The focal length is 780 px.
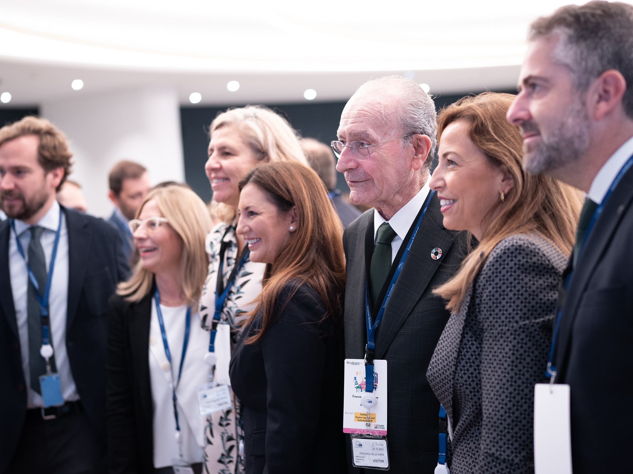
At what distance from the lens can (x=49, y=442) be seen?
274cm

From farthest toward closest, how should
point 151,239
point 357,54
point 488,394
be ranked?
1. point 357,54
2. point 151,239
3. point 488,394

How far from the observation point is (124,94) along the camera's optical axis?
406 inches

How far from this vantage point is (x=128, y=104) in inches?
404

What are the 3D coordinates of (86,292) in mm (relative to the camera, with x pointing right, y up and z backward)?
(-829, -198, -2887)

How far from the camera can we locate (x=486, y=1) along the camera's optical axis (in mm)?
8759

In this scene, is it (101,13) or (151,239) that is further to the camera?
(101,13)

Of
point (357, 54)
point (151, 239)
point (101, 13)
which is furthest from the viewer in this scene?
point (357, 54)

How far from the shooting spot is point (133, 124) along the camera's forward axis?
1023 centimetres

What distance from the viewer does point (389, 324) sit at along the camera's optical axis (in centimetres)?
189

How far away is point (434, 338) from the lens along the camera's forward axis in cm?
183

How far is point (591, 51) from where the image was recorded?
130 cm

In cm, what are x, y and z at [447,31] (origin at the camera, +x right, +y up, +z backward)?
(161, 252, -949)

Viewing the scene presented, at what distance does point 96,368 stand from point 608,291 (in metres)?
2.06

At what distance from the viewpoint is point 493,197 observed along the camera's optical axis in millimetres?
1735

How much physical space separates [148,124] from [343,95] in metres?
3.31

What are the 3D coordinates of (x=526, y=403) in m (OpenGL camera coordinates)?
(0.39, -0.31, -1.46)

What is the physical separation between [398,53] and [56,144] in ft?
23.6

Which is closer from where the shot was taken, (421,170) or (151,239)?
(421,170)

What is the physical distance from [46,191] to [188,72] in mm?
6765

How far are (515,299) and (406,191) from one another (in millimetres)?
647

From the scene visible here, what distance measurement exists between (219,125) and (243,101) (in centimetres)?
924

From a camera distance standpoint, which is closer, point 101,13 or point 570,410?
point 570,410
